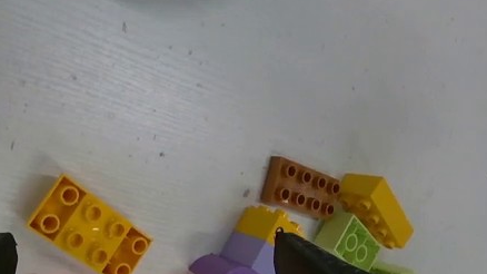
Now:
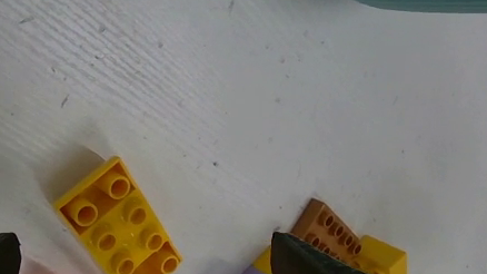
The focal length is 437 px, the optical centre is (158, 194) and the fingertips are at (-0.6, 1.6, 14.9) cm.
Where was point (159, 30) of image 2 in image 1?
[69, 67]
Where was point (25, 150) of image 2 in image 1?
out of view
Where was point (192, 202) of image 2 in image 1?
[151, 191]
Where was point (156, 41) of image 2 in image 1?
[69, 76]
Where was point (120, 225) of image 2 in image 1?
[83, 224]
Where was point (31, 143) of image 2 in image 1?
out of view
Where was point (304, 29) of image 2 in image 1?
[199, 21]
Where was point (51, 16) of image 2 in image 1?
out of view
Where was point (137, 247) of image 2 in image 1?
[105, 238]
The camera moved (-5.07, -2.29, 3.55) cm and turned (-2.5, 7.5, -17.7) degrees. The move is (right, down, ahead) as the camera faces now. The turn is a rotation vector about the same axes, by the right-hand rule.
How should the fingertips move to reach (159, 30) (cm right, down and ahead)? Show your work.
In image 1: (69, 67)
Lens distortion: small
Corrected for the turn = (69, 67) rotated by (2.5, -7.5, 17.7) degrees = (55, 11)
Disparity in x = 55 − 159 = -104 px
Pixels from centre = 55 − 158 = -103 px
Depth = (focal length × move right − pixels from centre × move ahead) / disparity = (437 × (-5.07) − (-103) × 3.55) / (-104) = (-2215.59 − (-365.65)) / (-104) = -1849.94 / (-104) = 17.8 cm
Right of the camera = (x − centre x) × depth / focal length = (159 − 158) × 17.8 / 437 = 0.0 cm
Down from the camera = (y − centre y) × depth / focal length = (30 − 194) × 17.8 / 437 = -6.7 cm
From the fingertips = (right, down, depth) − fingertips = (0.0, -6.7, 17.8) − (-0.6, 1.6, 14.9) = (0.6, -8.3, 2.9) cm
Between the fingers? no
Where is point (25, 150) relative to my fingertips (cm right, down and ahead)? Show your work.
In image 1: out of view, so can't triangulate
Depth by eye ≈ 16.5 cm
Right of the camera = (x − centre x) × depth / focal length = (25 − 158) × 16.5 / 437 = -5.0 cm
Down from the camera = (y − centre y) × depth / focal length = (150 − 194) × 16.5 / 437 = -1.7 cm
From the fingertips = (right, down, depth) − fingertips = (-5.0, -1.7, 16.5) − (-0.6, 1.6, 14.9) = (-4.4, -3.3, 1.6) cm
Between the fingers? no
